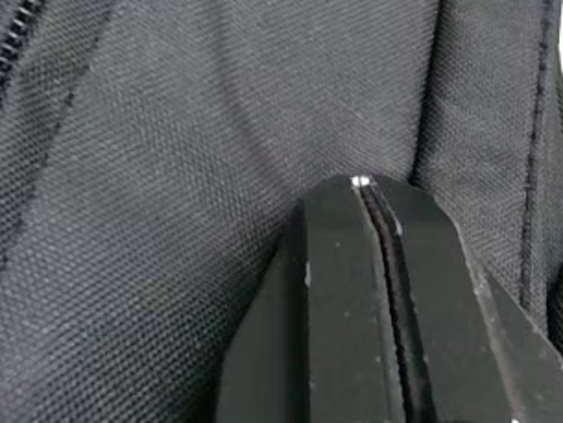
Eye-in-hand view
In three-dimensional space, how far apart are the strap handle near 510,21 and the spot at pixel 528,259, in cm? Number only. 4.2
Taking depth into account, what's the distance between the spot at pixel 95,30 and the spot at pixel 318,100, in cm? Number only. 3.2
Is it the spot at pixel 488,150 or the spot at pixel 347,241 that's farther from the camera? spot at pixel 488,150
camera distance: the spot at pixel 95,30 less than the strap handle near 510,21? yes
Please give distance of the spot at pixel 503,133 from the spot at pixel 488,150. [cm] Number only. 0.4
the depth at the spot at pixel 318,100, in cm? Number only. 10.2
